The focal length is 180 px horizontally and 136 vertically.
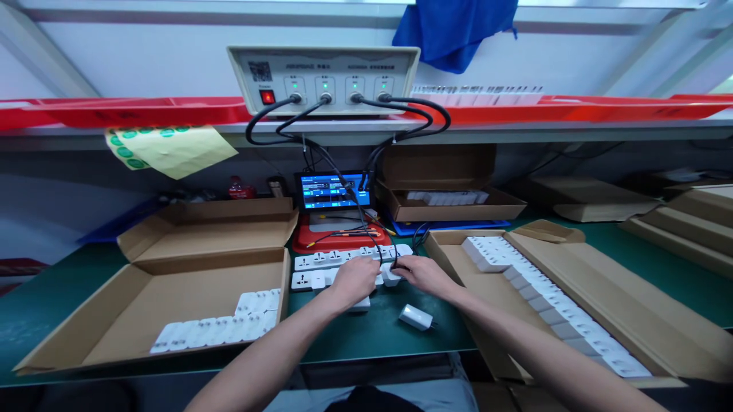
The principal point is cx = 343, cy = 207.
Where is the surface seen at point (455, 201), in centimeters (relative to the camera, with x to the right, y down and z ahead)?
(47.5, -3.4, 77.4)

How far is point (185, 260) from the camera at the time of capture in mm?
474

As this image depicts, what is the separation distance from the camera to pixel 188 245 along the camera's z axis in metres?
0.540

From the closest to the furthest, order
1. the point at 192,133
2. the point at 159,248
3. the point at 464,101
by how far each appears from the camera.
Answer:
1. the point at 192,133
2. the point at 464,101
3. the point at 159,248

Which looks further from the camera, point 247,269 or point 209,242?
point 209,242

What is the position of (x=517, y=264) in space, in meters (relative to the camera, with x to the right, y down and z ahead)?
(0.489, 0.213, 0.512)

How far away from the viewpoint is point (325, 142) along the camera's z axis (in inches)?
15.38

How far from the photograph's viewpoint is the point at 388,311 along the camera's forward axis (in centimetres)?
45.6

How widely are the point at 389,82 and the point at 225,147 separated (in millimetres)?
353

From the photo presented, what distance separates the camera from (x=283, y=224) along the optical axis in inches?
25.63

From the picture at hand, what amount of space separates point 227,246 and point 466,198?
3.009 ft

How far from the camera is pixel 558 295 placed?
17.19 inches

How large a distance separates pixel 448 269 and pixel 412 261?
0.518ft

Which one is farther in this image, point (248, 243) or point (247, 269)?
point (248, 243)

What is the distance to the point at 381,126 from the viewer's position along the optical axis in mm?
367

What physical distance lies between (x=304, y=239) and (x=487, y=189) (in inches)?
31.50

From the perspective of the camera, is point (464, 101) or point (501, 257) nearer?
point (464, 101)

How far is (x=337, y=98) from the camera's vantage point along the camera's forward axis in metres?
0.354

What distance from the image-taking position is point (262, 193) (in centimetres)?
78.7

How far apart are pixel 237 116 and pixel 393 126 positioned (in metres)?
0.308

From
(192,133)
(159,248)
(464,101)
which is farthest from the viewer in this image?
(159,248)

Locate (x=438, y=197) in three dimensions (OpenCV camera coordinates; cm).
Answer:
(39.9, -5.5, 76.5)

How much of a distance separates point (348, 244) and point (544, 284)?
51.9 cm
